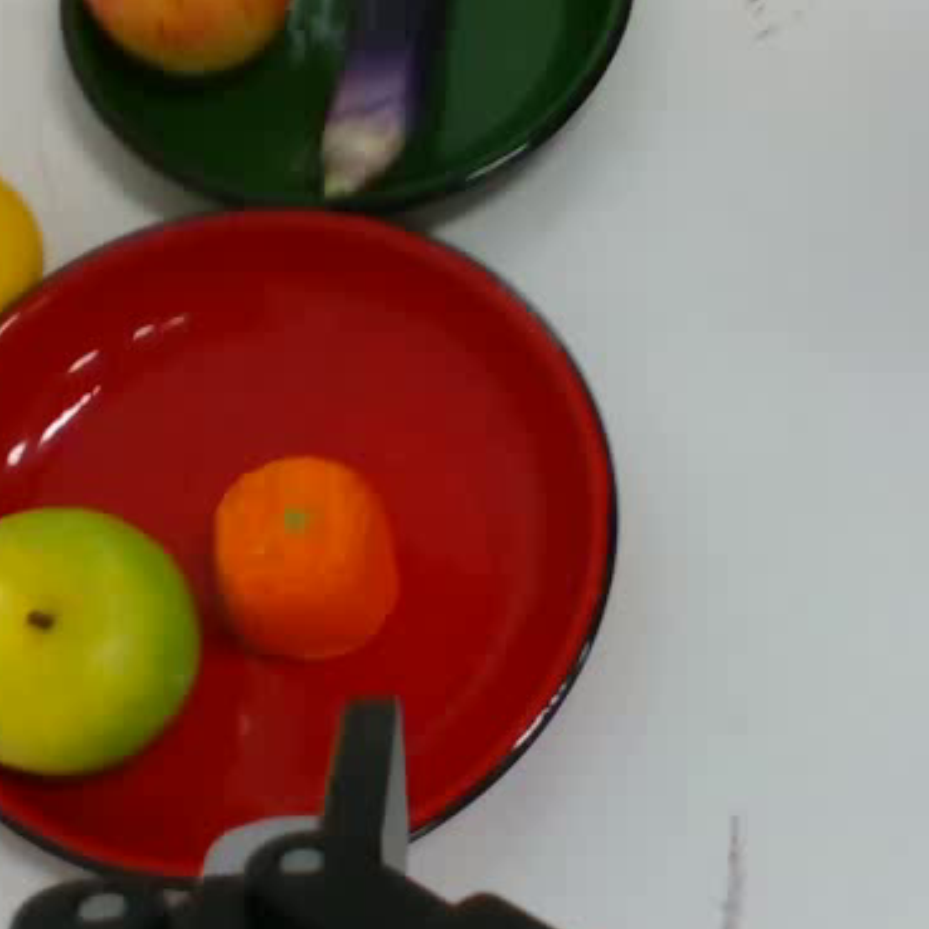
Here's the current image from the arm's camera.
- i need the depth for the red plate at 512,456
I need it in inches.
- I'd estimate 20.6 in.
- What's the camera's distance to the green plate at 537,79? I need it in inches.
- Somewhere near 23.3 in.
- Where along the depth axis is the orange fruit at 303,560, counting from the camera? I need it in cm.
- About 47.6 cm.
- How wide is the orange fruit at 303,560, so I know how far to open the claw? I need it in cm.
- The orange fruit at 303,560: about 5.8 cm.
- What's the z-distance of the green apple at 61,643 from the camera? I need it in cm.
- The green apple at 61,643 sits about 45.8 cm away.
